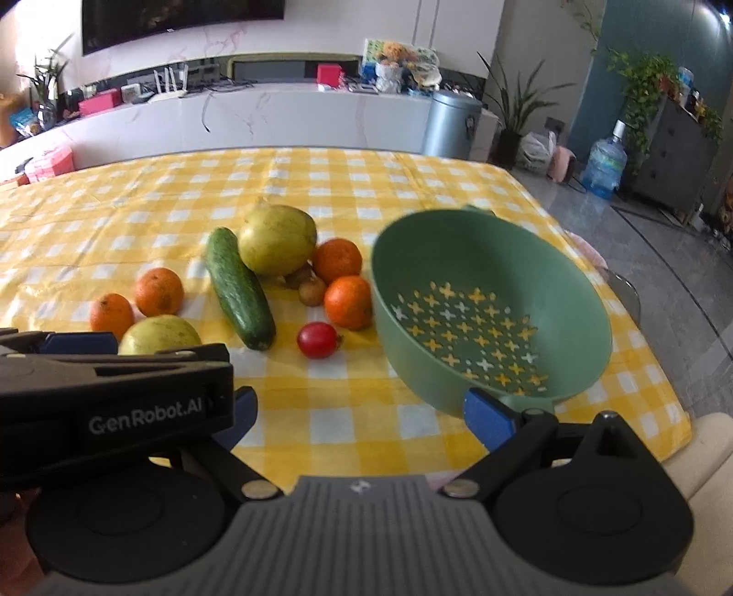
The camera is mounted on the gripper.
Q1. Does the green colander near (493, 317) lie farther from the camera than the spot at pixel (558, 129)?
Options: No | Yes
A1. No

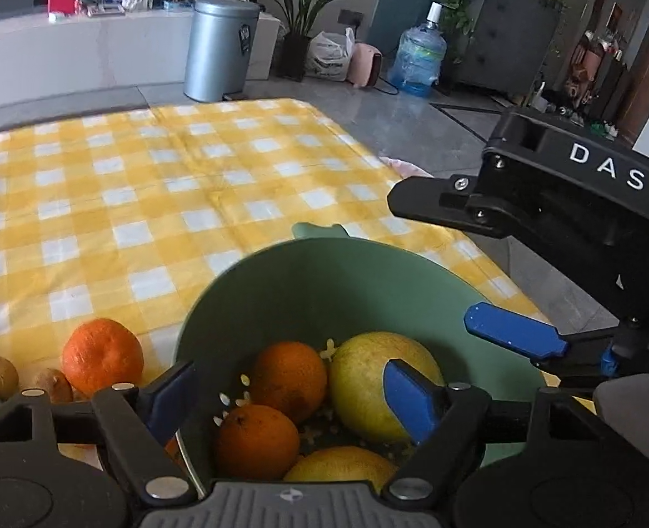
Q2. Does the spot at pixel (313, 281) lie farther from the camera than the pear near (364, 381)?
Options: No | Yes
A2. Yes

